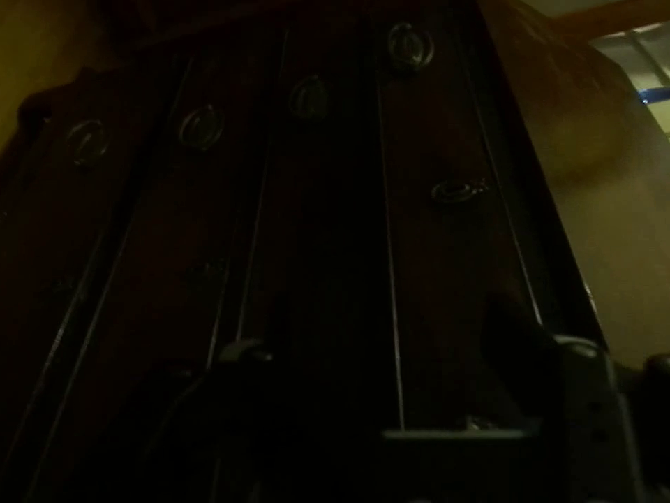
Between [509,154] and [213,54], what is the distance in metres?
0.537

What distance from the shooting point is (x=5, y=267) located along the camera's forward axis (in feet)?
2.011

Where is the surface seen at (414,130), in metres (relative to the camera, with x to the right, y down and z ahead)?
(0.085, -0.130, 0.556)

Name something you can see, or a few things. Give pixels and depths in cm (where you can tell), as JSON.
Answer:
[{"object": "small metal fitting", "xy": [458, 191], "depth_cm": 48.5}, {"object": "ring handle", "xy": [410, 47]}]

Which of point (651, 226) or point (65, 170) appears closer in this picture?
point (651, 226)

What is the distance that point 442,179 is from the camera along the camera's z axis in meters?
0.501

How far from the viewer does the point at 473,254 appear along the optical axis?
43.7 cm

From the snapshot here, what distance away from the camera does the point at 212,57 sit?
820mm

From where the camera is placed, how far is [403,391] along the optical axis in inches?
15.04

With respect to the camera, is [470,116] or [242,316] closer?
[242,316]

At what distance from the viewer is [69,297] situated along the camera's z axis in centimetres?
54.3

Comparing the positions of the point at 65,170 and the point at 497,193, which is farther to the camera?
the point at 65,170

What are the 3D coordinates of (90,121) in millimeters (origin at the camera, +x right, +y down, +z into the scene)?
(-392, -208, 797)

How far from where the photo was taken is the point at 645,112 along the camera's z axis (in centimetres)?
78.3

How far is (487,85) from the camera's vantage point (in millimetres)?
583

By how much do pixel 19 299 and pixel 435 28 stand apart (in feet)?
1.977

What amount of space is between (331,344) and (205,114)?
427 mm

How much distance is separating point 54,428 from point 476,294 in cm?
38.8
